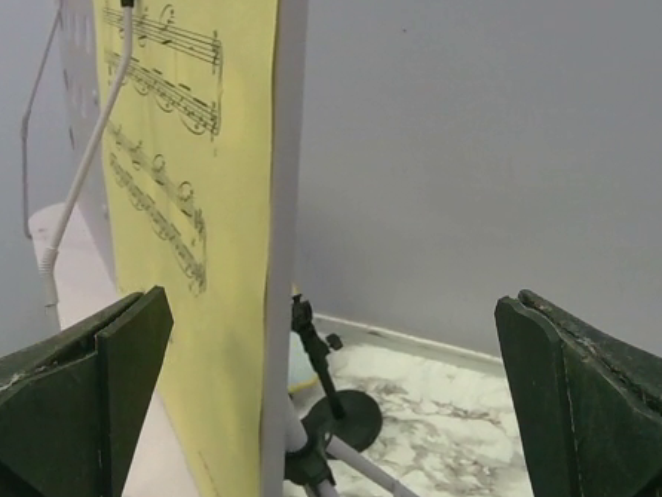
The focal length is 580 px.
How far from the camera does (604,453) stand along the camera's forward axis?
86 millimetres

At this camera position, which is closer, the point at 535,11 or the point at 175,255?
the point at 175,255

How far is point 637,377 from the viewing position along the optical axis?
0.084 meters

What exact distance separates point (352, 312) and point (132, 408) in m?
0.880

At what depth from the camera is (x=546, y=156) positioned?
2.013ft

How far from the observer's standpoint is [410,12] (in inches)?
24.10

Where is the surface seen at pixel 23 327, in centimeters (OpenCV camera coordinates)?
(-46.2, 11.8, 89.5)

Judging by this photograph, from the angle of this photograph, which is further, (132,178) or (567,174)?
(567,174)

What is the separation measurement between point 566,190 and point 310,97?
1.134 ft

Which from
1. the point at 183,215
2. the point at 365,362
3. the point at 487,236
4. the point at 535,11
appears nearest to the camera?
the point at 183,215

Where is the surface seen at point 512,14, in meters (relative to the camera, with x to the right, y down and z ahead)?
(0.178, -0.230, 0.552)

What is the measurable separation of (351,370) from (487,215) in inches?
13.91

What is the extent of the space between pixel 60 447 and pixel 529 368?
91 millimetres

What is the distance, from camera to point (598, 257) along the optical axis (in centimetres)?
65.3

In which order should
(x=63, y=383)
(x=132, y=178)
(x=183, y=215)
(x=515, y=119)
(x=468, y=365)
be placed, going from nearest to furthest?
(x=63, y=383), (x=183, y=215), (x=132, y=178), (x=515, y=119), (x=468, y=365)

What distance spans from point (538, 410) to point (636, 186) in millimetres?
542

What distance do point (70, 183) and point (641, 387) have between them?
96.8 centimetres

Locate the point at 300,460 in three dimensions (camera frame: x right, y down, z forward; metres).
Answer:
(-0.021, 0.148, 0.413)

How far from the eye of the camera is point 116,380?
12.2 cm

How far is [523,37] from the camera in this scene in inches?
21.95

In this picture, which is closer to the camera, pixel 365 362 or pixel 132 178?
pixel 132 178

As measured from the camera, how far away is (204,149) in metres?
0.157

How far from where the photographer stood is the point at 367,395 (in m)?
0.843
